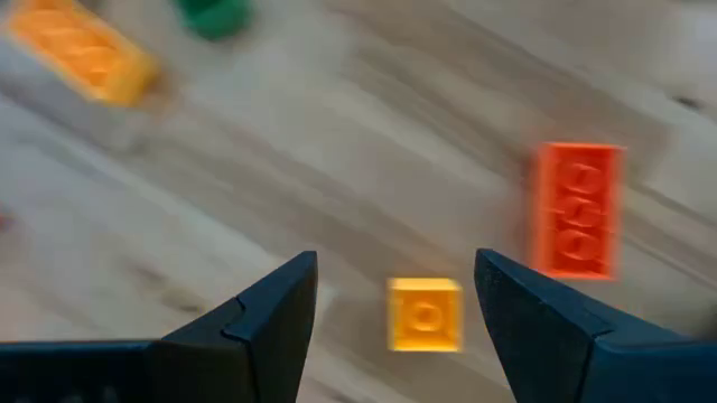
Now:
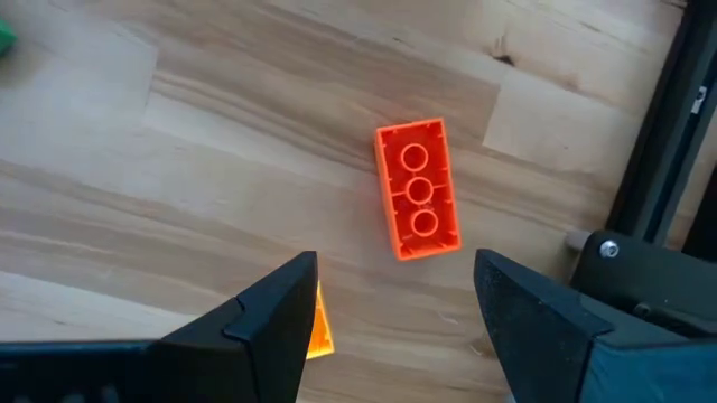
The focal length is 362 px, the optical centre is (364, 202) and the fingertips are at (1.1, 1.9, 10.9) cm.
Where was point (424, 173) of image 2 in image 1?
[591, 196]
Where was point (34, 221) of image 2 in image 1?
[216, 164]
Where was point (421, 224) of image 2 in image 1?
[572, 246]
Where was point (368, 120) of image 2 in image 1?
[530, 134]
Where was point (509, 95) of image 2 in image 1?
[685, 139]
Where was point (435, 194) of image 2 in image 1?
[598, 220]
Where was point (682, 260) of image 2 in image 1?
out of view
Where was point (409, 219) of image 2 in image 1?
[560, 239]
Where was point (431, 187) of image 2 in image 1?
[596, 212]
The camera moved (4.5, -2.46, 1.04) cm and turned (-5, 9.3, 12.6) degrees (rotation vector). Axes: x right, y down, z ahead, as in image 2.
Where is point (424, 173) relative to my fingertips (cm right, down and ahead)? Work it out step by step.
Match in image 1: (591, 196)
Lens distortion: small
Without the rotation = (591, 196) rotated by (5, -9.3, -12.6) degrees = (509, 126)
Disparity in x = 509 - 424 = 85 px
Pixels from centre = 509 - 364 = 145 px
Depth = (focal length * move right - pixels from centre * move ahead) / disparity = (362 * 4.5 - 145 * 1.04) / 85 = (1629 - 150.8) / 85 = 1478.2 / 85 = 17.4 cm
Right of the camera = (x - centre x) * depth / focal length = (424 - 364) * 17.4 / 362 = 2.9 cm
Down from the camera = (y - centre y) * depth / focal length = (173 - 202) * 17.4 / 362 = -1.4 cm
From the fingertips = (right, down, depth) - fingertips = (2.9, -1.4, 17.4) - (1.1, 1.9, 10.9) = (1.8, -3.3, 6.5) cm
Between the fingers? no
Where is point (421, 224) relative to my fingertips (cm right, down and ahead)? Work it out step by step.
Match in image 1: (572, 246)
Lens distortion: small
Without the rotation = (572, 246) rotated by (5, -9.3, -12.6) degrees = (501, 176)
Disparity in x = 501 - 421 = 80 px
Pixels from centre = 501 - 364 = 137 px
Depth = (focal length * move right - pixels from centre * move ahead) / disparity = (362 * 4.5 - 137 * 1.04) / 80 = (1629 - 142.48) / 80 = 1486.52 / 80 = 18.6 cm
Right of the camera = (x - centre x) * depth / focal length = (421 - 364) * 18.6 / 362 = 2.9 cm
Down from the camera = (y - centre y) * depth / focal length = (224 - 202) * 18.6 / 362 = 1.1 cm
From the fingertips = (right, down, depth) - fingertips = (2.9, 1.1, 18.6) - (1.1, 1.9, 10.9) = (1.8, -0.8, 7.7) cm
Between the fingers? no
